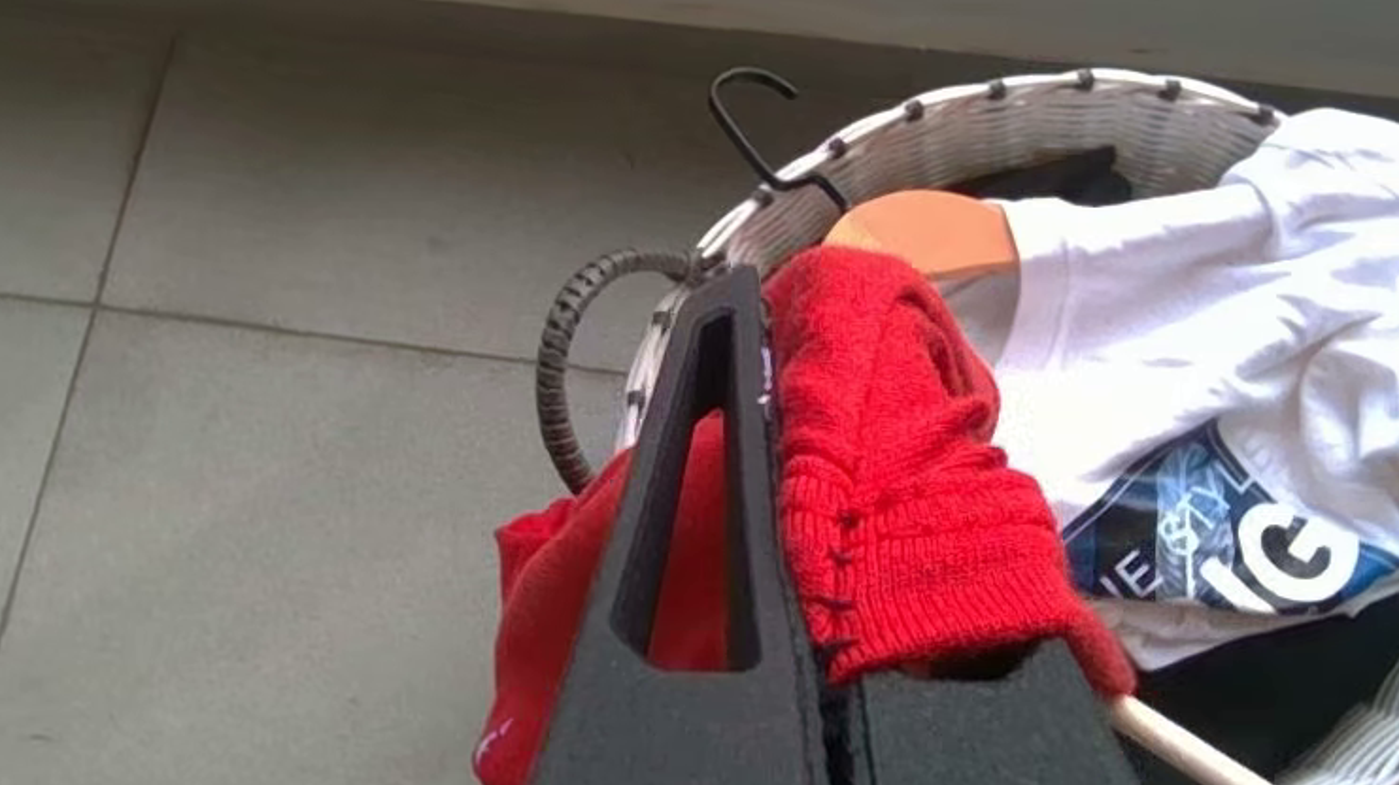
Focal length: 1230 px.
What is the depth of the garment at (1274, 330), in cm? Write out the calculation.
Real span ≈ 18.6 cm
Edge pixels: (1227, 175), (1358, 605)
Apparent span = √((1358 - 1227)² + (605 - 175)²) = 450 px
Distance = focal length · real span / apparent span = 1230 · 18.6 / 450 = 50.8 cm
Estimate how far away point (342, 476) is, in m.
0.89
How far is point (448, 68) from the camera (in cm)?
97.7
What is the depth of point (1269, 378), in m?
0.52
